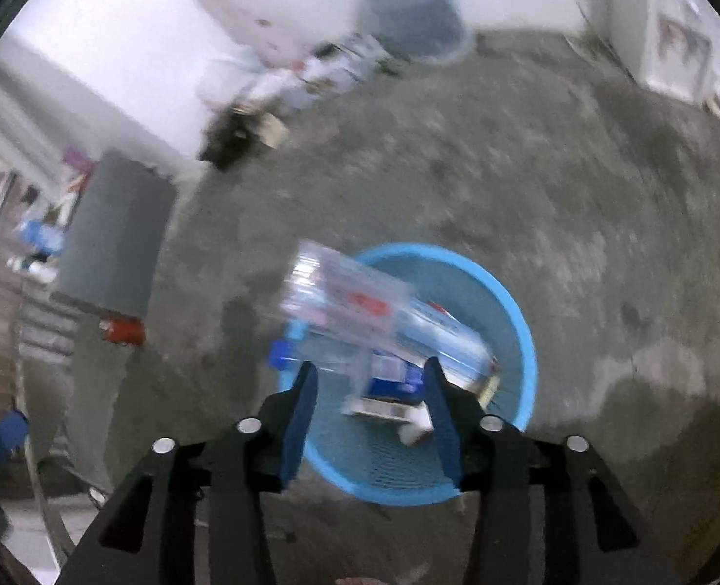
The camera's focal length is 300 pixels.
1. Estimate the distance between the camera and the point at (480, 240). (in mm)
477 mm
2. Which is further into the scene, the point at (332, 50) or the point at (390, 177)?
The point at (332, 50)
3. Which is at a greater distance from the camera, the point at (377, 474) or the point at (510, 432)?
The point at (377, 474)
